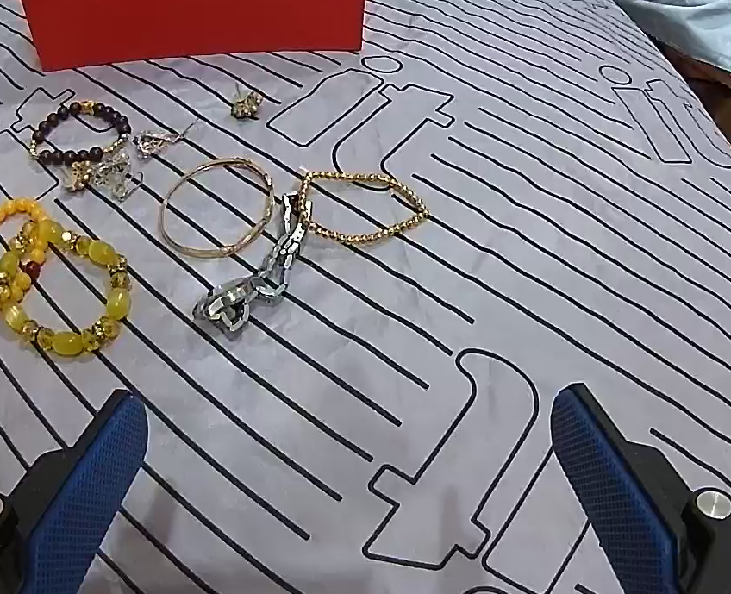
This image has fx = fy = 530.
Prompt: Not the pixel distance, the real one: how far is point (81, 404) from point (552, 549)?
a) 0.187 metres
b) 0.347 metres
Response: a

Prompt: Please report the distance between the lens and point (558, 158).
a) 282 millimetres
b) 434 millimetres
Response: a

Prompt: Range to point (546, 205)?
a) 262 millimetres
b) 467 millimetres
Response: a

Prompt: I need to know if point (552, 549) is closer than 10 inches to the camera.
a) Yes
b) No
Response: a

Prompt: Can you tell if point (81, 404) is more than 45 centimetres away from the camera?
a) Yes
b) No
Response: b

